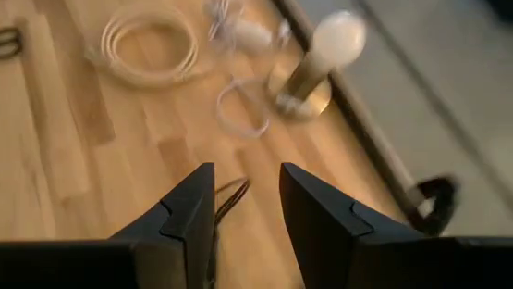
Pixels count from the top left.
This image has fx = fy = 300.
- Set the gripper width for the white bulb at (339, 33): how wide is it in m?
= 0.058
